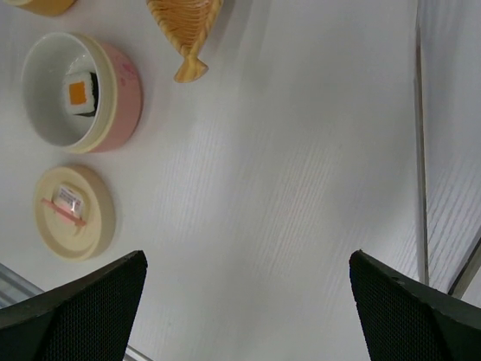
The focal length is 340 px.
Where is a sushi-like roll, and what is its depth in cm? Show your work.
Location: (80, 84)
Opposite edges: (80, 72), (80, 115)
Size in the image = 115 − 72 = 43 px
Real size ≈ 4.2 cm
Distance from the camera = focal length × real size / size in the image = 340 × 4.2 / 43 = 33.2 cm
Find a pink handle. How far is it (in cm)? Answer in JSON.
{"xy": [80, 222], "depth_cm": 39.1}
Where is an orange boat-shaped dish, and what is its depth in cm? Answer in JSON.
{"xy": [186, 21], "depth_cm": 30.0}
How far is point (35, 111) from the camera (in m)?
0.349
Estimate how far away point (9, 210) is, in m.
0.464
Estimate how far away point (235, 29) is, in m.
0.306
